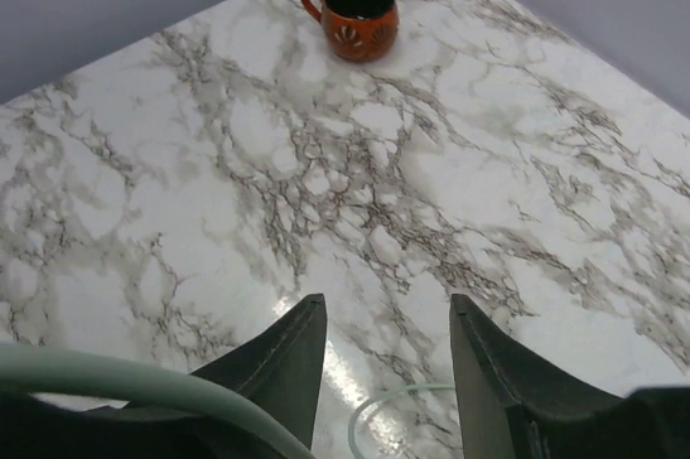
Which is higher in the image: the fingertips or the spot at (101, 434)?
the fingertips

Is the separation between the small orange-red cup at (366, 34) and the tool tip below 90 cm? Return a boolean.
true

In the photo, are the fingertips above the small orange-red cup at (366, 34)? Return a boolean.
false

